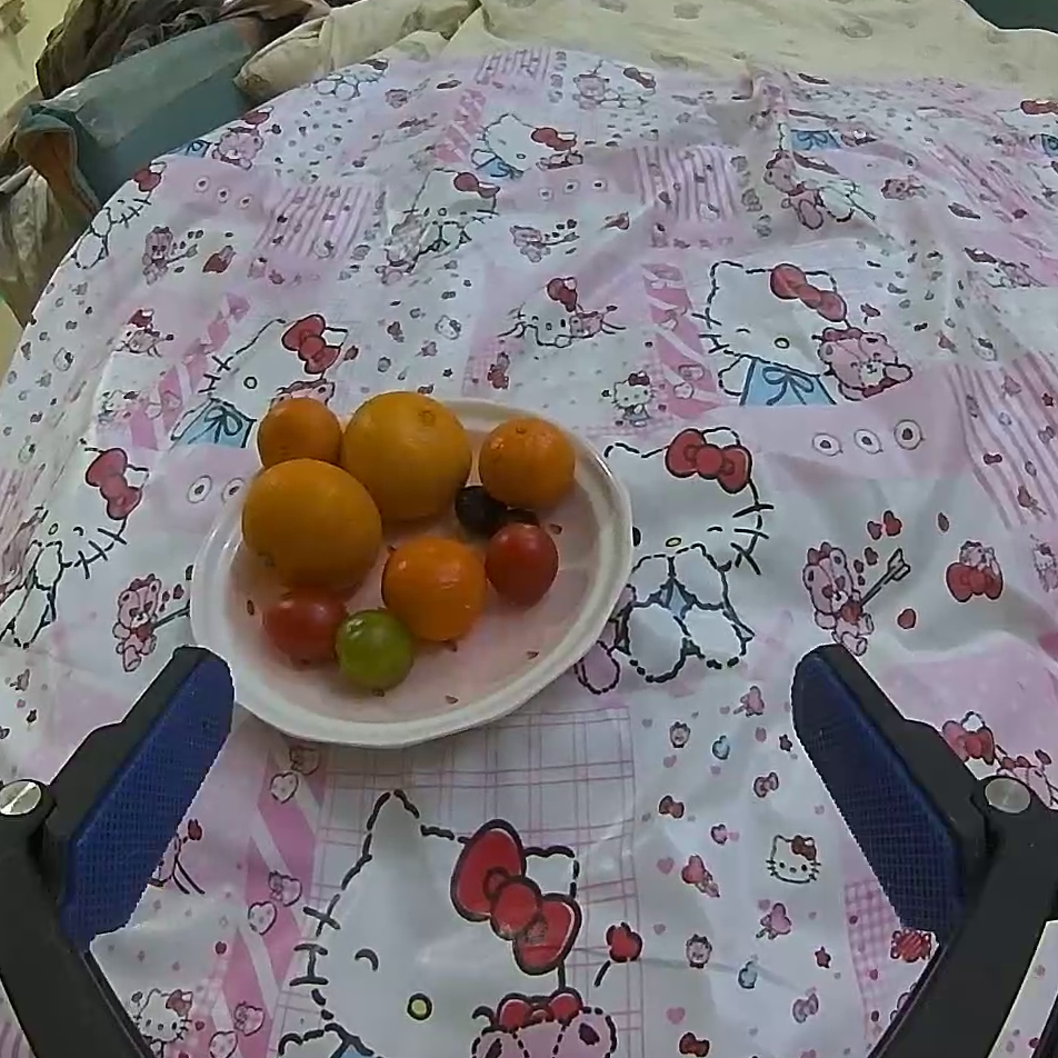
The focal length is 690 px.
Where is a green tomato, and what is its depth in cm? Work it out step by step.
Position in the image: (373, 647)
Endpoints: (340, 623), (404, 679)
Size in the image = sqrt((404 - 340)^2 + (679 - 623)^2) = 85 px
Real size ≈ 3.3 cm
Depth = focal length * real size / size in the image = 690 * 3.3 / 85 = 26.8 cm
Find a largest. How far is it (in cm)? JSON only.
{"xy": [310, 523], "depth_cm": 27.5}
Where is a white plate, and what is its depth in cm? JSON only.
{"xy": [596, 520], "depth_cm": 29.8}
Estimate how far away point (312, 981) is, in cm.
17.5
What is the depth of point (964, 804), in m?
0.061
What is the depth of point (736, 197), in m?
0.484
